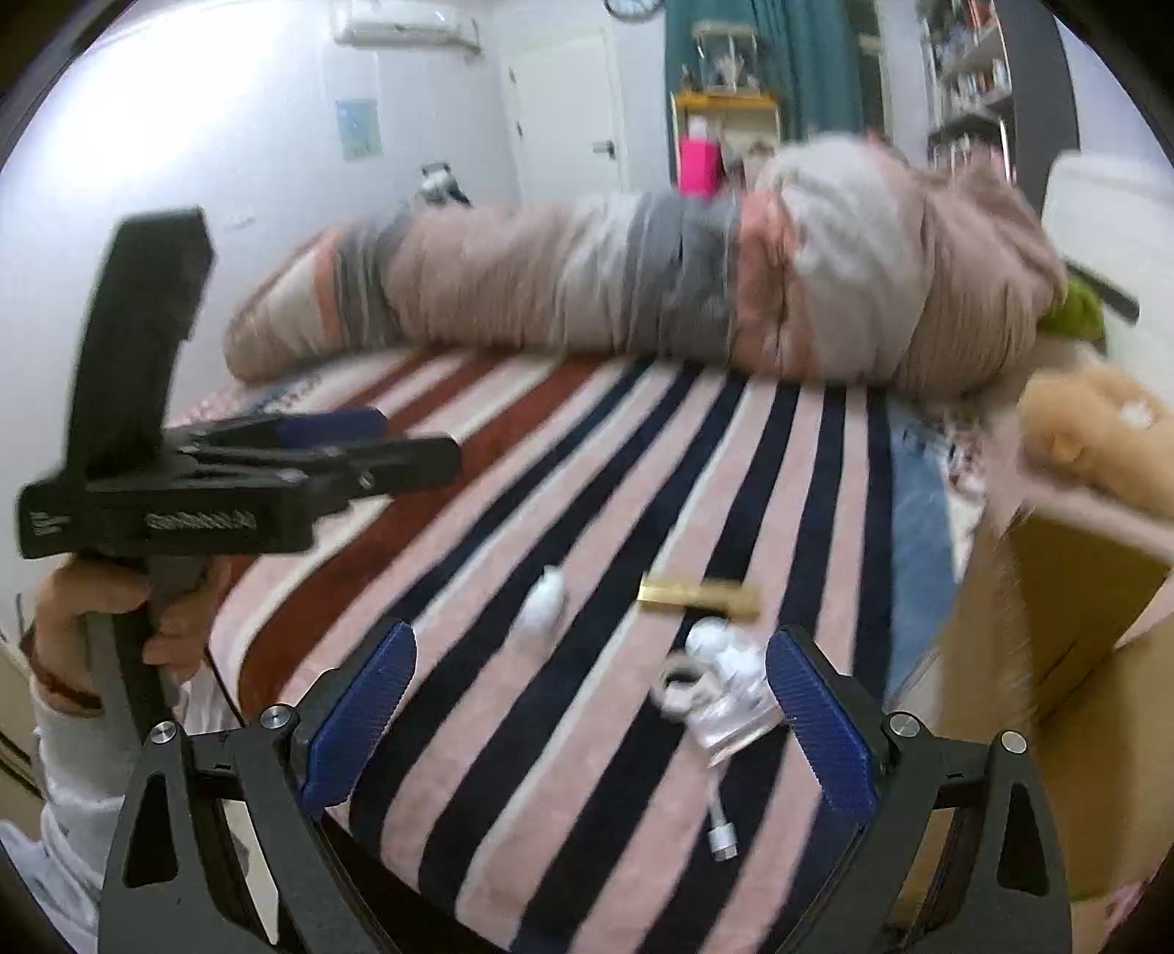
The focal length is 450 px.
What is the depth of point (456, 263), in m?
0.609
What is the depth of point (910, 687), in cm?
19.4
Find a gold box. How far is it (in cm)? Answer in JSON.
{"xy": [698, 595], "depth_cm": 31.2}
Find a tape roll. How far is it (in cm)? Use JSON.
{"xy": [679, 687], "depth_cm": 26.6}
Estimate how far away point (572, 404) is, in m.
0.568
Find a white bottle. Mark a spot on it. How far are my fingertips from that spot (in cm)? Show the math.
Where the fingertips would meet: at (589, 625), depth: about 12.9 cm
White bottle: at (541, 607), depth: about 31.2 cm
Forward = object depth - fingertip depth = 31.2 - 12.9 = 18.3 cm
Right of the fingertips: about -3.2 cm
Down from the fingertips: about 3.9 cm
Straight-line distance = sqrt(forward^2 + right^2 + down^2) = sqrt(18.3^2 + (-3.2)^2 + 3.9^2) = 19.0 cm
